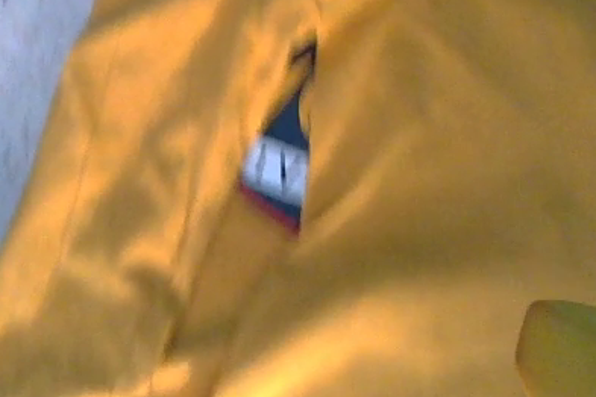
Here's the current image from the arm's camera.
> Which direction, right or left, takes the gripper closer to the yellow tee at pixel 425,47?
Right.
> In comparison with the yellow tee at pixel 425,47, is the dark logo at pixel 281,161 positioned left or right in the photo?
Left.
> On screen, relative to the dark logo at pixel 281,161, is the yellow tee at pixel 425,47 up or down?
Up.
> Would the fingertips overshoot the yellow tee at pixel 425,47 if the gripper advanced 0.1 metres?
No.
